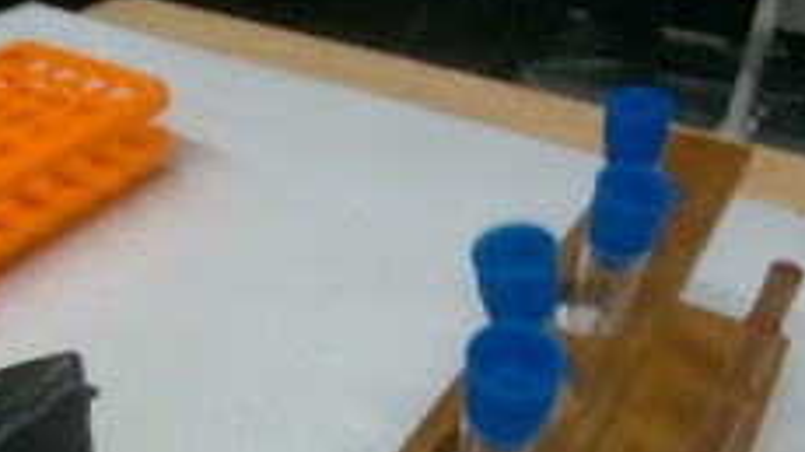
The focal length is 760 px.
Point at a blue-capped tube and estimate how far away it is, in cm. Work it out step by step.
Position in the image: (516, 355)
Edge pixels: (464, 414), (544, 422)
Size in the image = √((544 − 464)² + (422 − 414)²) = 80 px
Actual size ≈ 1.3 cm
Depth = focal length × actual size ÷ size in the image = 760 × 1.3 ÷ 80 = 12.3 cm
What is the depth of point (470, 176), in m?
0.398
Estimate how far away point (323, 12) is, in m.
1.565
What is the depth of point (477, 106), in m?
0.505
